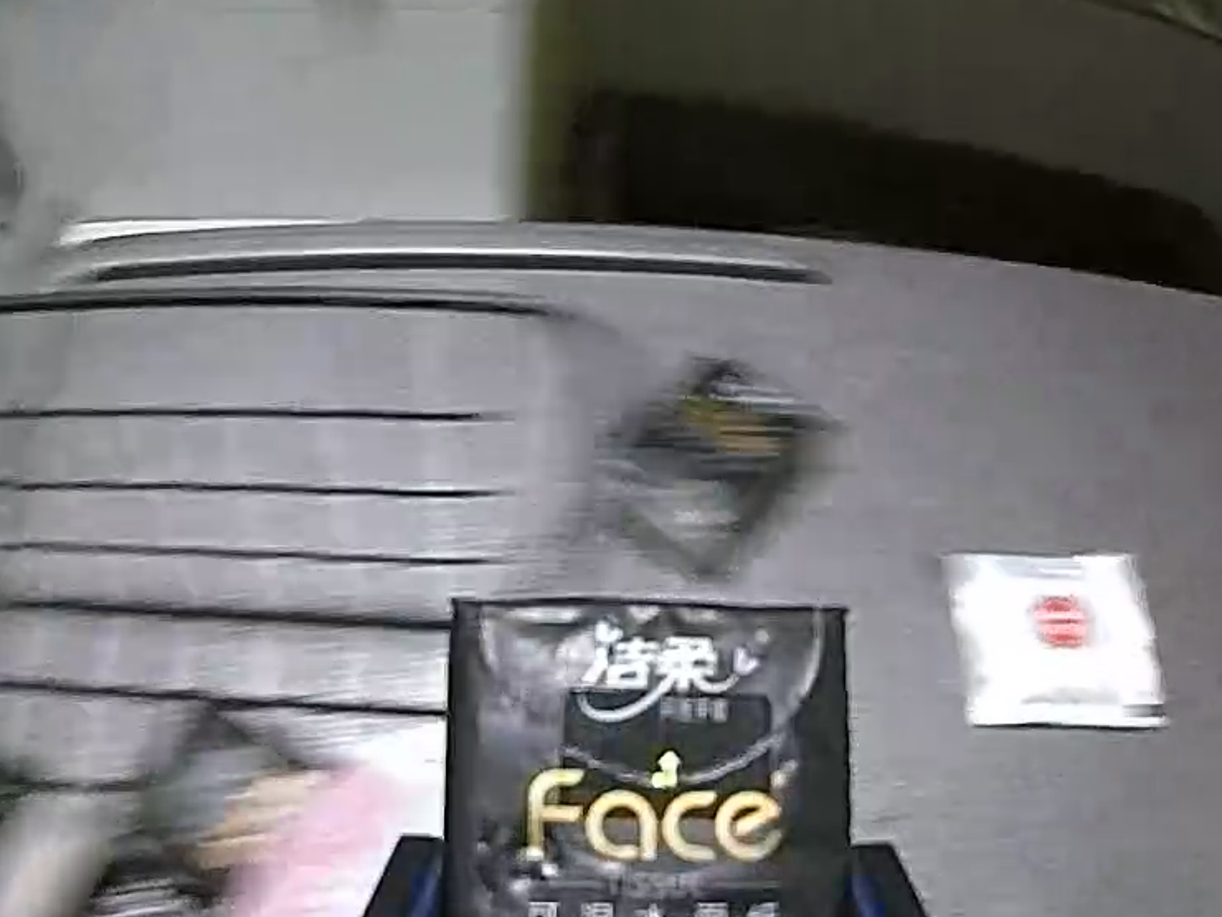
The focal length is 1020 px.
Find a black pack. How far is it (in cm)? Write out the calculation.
Pixel: (643, 760)
Edge pixels: (448, 867), (846, 867)
Apparent size = 846 - 448 = 398 px
True size ≈ 4.9 cm
Distance from the camera = focal length · true size / apparent size = 1020 · 4.9 / 398 = 12.6 cm
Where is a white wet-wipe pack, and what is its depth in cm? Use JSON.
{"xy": [1056, 633], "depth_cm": 28.6}
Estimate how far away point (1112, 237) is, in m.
0.84
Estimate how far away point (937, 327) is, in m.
0.34
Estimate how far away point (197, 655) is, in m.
0.26
